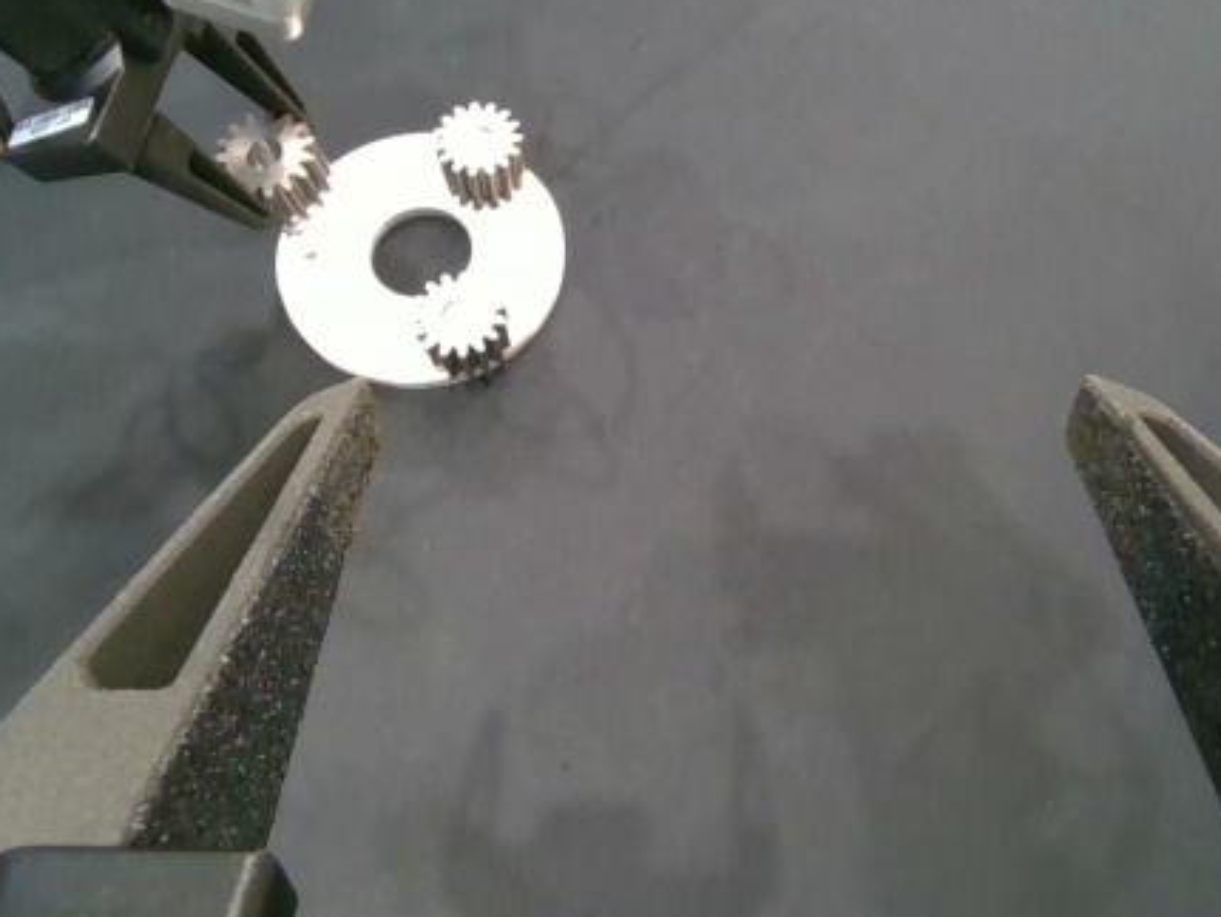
Q1. Guess how far the ridged silver gear near (274, 160) is from the lens.
A1. Looks like 38.2 cm.

Q2. How wide is the ridged silver gear near (274, 160), so I know how far to open the claw?
A2. About 4.3 cm, judging by the image.

Q3. From this vantage point, how far off is the white disc?
A3. Roughly 45.6 cm.

